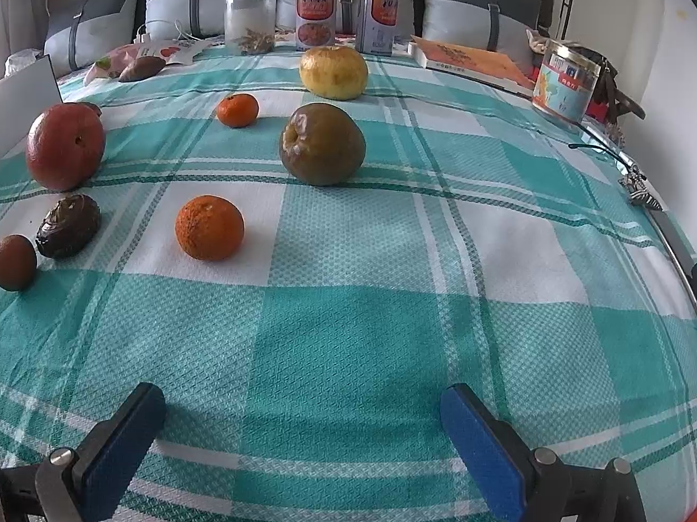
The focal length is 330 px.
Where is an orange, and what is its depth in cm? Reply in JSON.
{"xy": [208, 228], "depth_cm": 13.4}
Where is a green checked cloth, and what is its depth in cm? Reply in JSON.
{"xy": [350, 310], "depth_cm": 13.1}
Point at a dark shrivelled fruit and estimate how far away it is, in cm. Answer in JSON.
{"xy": [67, 233], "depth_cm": 14.0}
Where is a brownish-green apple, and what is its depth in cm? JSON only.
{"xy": [322, 143], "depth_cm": 15.5}
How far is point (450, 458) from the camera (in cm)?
9.4
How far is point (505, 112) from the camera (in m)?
0.29
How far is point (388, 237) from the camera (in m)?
0.16
